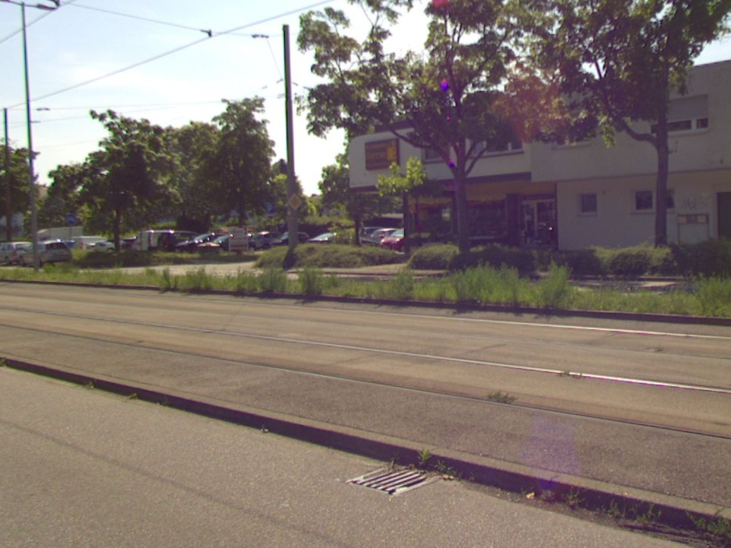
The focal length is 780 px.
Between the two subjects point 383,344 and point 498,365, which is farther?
point 383,344

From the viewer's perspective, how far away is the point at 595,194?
1304 inches

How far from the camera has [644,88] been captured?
21394mm

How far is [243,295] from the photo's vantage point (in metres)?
18.8

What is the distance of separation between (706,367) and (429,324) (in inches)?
210

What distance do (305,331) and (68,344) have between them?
11.6 ft

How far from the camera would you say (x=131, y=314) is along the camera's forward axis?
1648 centimetres

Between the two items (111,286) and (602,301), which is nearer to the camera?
(602,301)

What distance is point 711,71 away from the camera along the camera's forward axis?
26842mm

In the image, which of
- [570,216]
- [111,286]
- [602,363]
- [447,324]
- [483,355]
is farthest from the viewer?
[570,216]

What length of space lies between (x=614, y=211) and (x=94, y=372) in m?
27.1

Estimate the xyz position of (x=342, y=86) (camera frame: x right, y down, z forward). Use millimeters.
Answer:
(-766, -6670, 28313)

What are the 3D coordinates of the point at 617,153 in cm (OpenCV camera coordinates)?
(1009, -465, 2992)

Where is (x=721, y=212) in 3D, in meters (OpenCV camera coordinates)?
(14.07, -2.35, 29.30)

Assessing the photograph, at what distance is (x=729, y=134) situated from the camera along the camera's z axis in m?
26.6

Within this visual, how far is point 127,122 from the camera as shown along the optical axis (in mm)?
49289

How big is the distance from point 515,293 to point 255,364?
545 cm

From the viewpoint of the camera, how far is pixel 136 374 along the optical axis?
359 inches

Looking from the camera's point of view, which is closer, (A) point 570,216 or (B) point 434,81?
(B) point 434,81

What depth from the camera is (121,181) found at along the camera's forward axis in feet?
153

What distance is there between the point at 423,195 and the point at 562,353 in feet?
87.6

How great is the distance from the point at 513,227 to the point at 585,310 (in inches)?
985

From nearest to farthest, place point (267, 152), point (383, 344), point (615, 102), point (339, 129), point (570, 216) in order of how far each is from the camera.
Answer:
1. point (383, 344)
2. point (615, 102)
3. point (339, 129)
4. point (570, 216)
5. point (267, 152)
